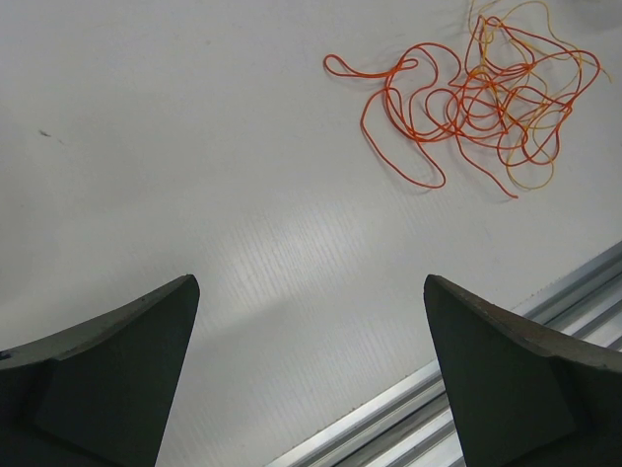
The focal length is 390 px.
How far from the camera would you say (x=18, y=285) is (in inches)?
9.56

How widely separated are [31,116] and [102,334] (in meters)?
0.245

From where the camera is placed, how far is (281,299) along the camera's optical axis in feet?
0.945

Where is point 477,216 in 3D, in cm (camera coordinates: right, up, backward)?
(14.8, 1.4, -34.8)

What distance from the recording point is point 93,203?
0.262 metres

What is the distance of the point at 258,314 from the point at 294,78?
7.56 inches

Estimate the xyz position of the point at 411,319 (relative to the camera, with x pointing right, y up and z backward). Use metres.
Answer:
(0.081, -0.071, -0.315)

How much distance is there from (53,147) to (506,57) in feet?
1.338

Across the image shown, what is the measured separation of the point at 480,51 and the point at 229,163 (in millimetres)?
273

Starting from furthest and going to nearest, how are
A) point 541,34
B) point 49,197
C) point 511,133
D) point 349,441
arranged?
1. point 541,34
2. point 511,133
3. point 349,441
4. point 49,197

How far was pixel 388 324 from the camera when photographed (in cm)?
30.9

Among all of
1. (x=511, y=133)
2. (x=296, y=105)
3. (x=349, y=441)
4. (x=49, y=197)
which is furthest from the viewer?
(x=511, y=133)

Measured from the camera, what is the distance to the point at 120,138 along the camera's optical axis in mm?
274

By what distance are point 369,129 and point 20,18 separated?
0.869 ft

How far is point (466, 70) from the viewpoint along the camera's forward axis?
0.370 meters

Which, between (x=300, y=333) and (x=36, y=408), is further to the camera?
(x=300, y=333)

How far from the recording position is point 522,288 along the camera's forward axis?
351mm

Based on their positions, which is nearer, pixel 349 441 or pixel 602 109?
pixel 349 441

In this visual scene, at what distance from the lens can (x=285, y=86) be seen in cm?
31.6

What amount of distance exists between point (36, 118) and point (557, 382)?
319 mm

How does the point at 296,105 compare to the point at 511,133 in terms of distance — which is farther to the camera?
the point at 511,133

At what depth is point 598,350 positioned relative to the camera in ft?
0.253

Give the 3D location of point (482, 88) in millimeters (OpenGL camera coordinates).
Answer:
(163, 138, -372)
